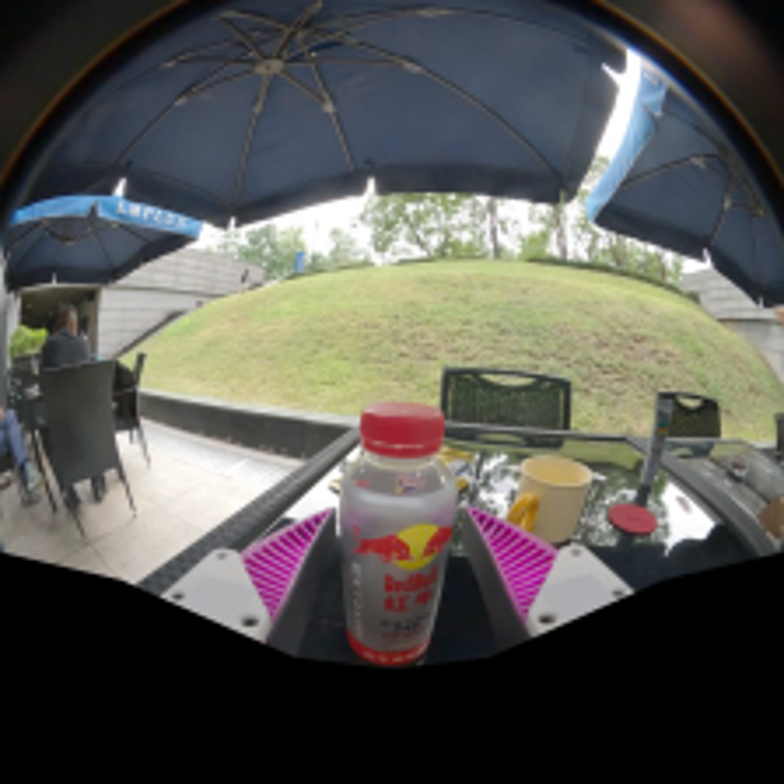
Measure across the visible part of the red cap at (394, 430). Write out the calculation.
Physical span ≈ 3.7 cm
Edge pixels: (362, 430), (442, 430)
Span in pixels = 442 − 362 = 80 px
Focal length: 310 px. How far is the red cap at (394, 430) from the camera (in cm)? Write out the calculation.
Distance = focal length × physical span ÷ span in pixels = 310 × 3.7 ÷ 80 = 14.3 cm
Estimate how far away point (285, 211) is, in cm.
185.1
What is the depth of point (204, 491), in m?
1.531
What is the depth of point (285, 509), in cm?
35.3
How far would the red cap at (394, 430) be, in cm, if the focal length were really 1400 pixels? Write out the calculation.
Distance = focal length × physical span ÷ span in pixels = 1400 × 3.7 ÷ 80 = 64.8 cm
